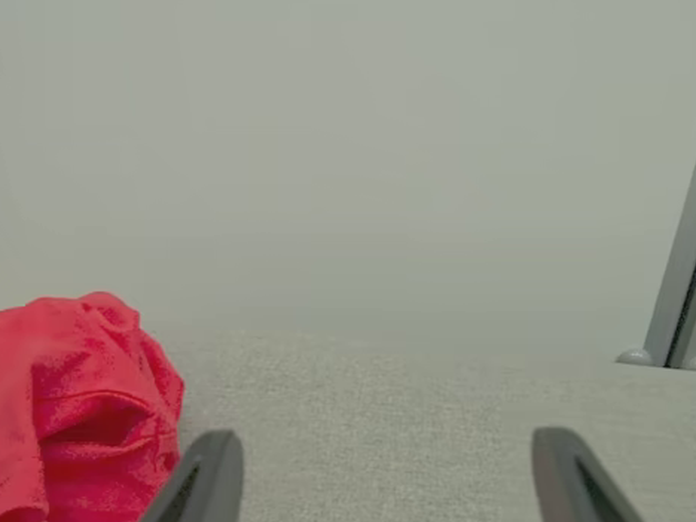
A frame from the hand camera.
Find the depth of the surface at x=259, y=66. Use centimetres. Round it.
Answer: Looks like 75 centimetres.
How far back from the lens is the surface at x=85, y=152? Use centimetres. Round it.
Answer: I'd say 80 centimetres.
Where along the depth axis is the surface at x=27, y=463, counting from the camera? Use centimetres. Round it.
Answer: 21 centimetres, roughly.
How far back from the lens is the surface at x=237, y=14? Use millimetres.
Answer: Roughly 734 millimetres.
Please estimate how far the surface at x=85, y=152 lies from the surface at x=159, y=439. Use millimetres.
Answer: The distance is about 602 millimetres.
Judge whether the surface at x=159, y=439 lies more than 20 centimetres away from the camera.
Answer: yes
